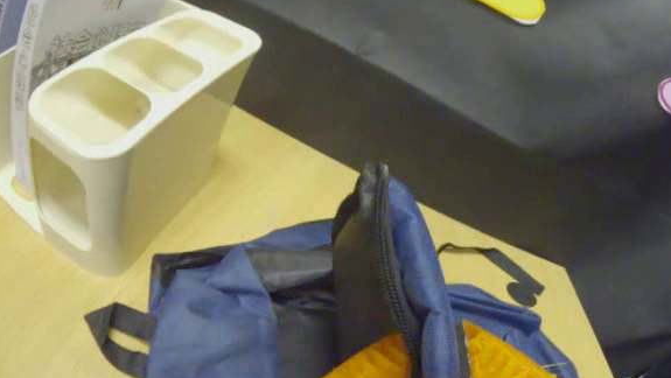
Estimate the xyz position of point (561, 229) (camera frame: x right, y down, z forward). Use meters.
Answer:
(0.381, 0.081, 0.570)

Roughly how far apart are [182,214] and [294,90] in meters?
0.31

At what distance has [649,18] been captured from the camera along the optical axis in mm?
361

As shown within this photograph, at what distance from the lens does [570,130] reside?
0.47m

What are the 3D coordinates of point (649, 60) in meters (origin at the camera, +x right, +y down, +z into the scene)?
(0.429, -0.215, 0.379)

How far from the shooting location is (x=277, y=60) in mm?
588

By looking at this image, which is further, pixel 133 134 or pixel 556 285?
pixel 556 285

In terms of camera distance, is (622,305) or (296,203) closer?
(296,203)

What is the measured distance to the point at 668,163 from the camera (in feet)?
1.41

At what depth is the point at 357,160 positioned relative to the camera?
63.0 cm

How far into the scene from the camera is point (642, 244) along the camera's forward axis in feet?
1.69

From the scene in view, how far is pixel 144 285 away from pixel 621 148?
2.073 feet

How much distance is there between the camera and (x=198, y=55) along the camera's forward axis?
0.34 meters

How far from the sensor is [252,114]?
2.169 feet

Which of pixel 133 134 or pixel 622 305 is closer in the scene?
pixel 133 134

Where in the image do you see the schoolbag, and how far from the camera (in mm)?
(246,322), 273 mm

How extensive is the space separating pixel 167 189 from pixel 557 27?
529 millimetres

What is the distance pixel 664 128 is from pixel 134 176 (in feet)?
2.11
